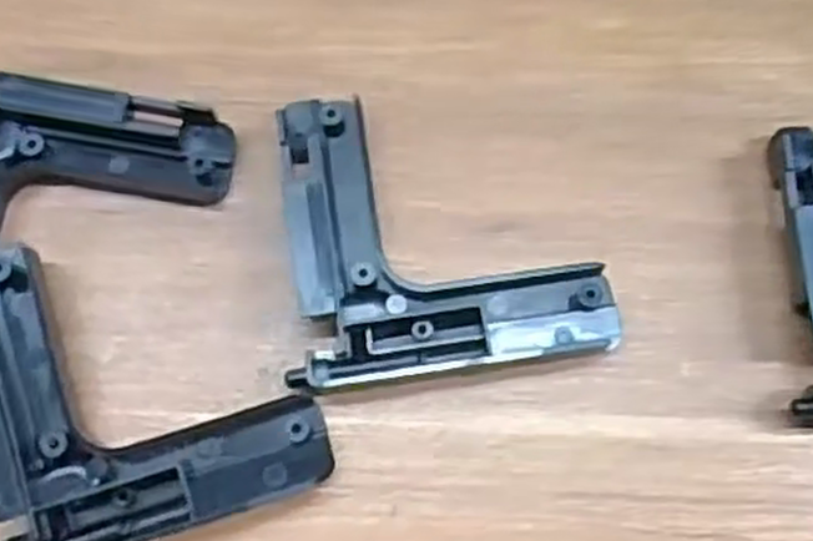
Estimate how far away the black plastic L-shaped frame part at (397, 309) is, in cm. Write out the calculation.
Endpoints: (291, 267), (604, 267)
Real size ~ 7.7 cm
Size in pixels = 604 - 291 = 313 px
Focal length ~ 990 px
Distance from the camera = focal length * real size / size in pixels = 990 * 7.7 / 313 = 24.4 cm
